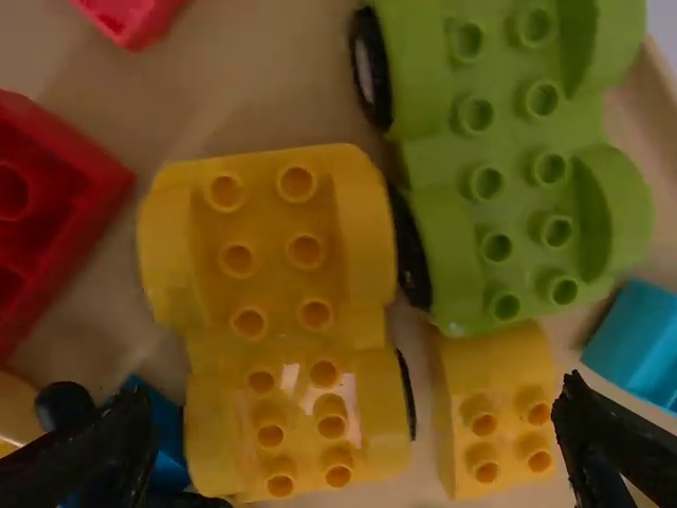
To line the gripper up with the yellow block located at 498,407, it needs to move 4.3 centimeters to the right.
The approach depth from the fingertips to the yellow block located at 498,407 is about 1.7 centimeters.
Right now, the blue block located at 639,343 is 9.3 centimeters from the gripper tips.
